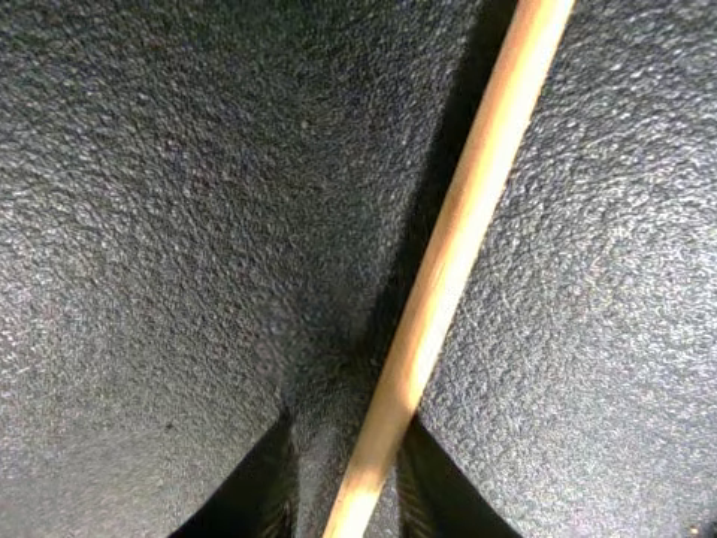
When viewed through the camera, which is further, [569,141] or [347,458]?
[347,458]

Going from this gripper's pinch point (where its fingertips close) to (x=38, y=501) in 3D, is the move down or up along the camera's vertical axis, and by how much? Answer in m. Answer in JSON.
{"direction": "down", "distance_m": 0.019}

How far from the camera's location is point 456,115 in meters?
0.069

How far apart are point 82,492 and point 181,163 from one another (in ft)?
0.270

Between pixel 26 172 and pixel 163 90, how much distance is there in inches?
1.02

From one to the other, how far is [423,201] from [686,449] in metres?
0.078

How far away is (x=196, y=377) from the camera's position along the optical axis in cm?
9.1

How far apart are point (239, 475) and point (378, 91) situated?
0.190 feet

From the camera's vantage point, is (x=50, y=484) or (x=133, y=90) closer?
(x=133, y=90)

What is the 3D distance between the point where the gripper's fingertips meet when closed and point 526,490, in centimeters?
4.3

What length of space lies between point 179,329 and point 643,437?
0.093m

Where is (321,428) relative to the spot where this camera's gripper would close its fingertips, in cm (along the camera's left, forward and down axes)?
(0.5, 0.2, -0.3)

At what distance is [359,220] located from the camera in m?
0.076

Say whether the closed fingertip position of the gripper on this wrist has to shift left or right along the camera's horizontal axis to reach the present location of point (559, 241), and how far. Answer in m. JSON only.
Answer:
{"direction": "right", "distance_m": 0.035}

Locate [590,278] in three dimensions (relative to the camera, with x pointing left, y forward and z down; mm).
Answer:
(-39, 81, 2)

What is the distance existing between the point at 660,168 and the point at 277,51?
5.8 cm

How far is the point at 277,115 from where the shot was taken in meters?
0.068

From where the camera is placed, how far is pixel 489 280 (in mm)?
81

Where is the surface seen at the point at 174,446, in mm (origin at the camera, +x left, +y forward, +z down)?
(38, 99, 37)

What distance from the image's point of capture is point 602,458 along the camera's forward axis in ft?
0.332

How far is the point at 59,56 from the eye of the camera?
0.210ft

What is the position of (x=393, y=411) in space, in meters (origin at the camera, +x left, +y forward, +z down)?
(-0.006, 0.080, 0.023)

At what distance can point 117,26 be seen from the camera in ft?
0.205

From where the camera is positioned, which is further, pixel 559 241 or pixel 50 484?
pixel 50 484

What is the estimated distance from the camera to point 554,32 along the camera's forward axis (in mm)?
61
